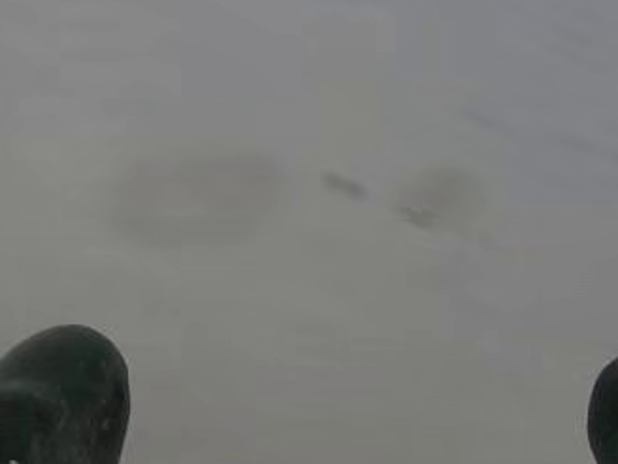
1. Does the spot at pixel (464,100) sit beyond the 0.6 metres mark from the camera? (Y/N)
N
